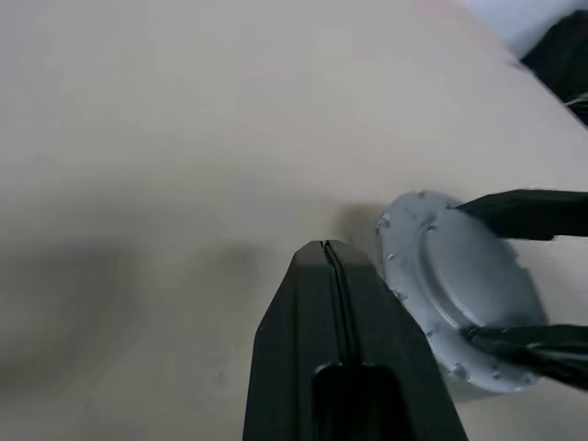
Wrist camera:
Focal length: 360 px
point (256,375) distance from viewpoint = 60mm
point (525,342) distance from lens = 128mm
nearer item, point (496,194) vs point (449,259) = point (449,259)
